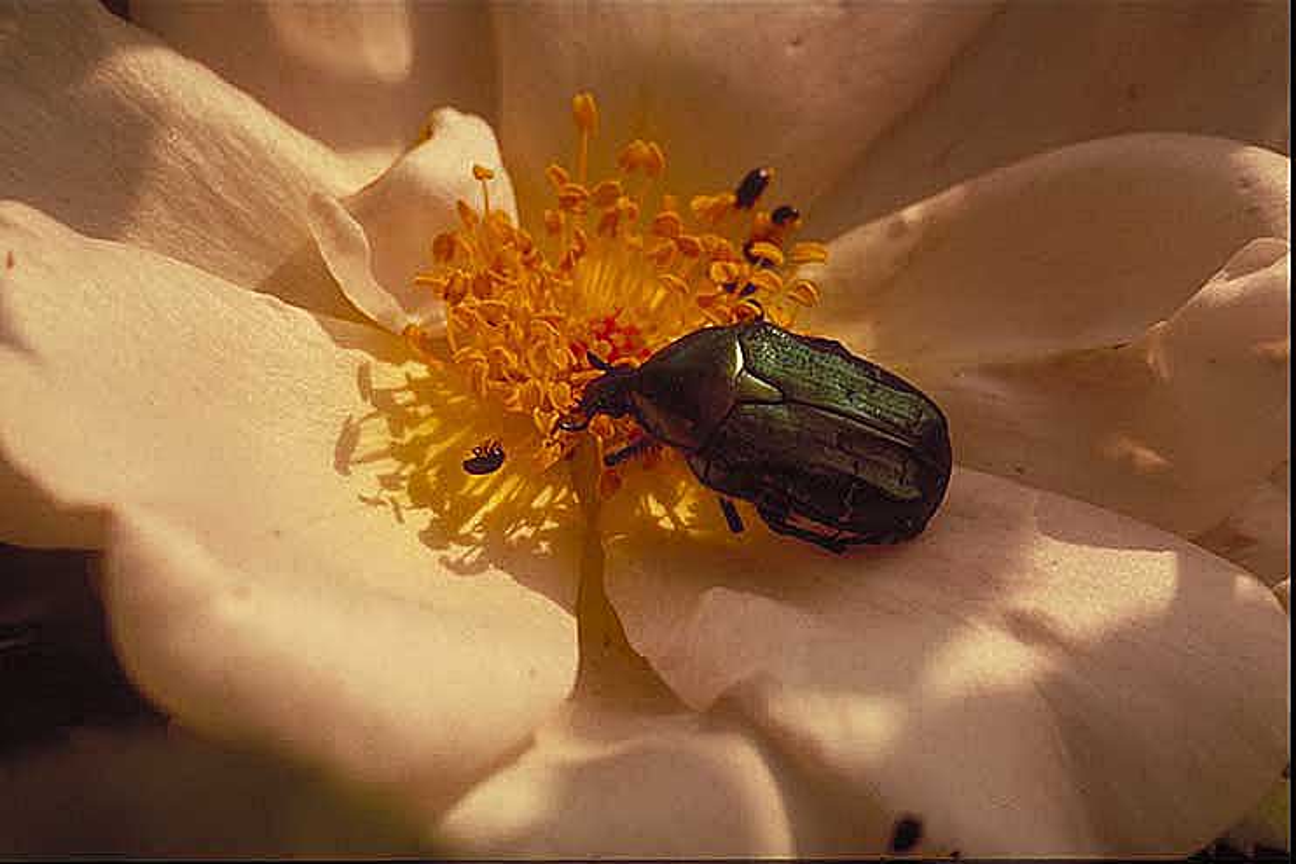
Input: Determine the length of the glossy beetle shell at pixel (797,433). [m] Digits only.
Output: 0.017
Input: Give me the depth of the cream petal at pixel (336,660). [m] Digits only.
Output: 0.108
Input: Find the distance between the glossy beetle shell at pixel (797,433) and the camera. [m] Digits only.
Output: 0.128
